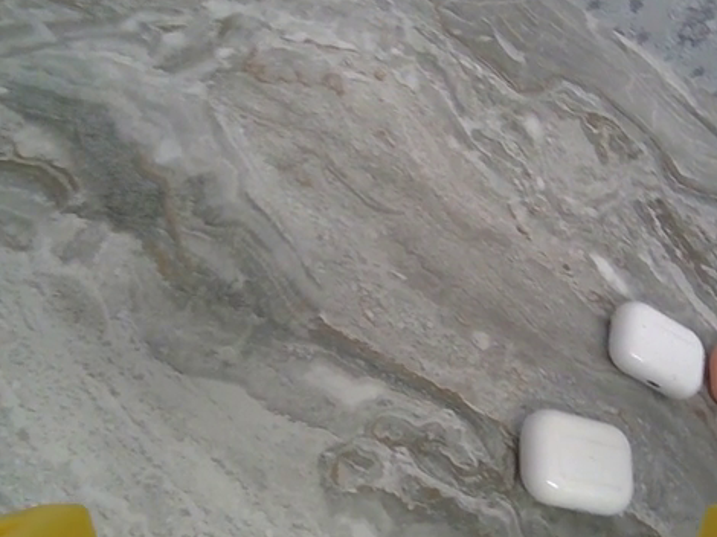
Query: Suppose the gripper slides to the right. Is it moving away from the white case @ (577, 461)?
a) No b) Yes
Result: a
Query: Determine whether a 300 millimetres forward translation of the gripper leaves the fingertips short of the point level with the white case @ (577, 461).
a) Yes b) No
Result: b
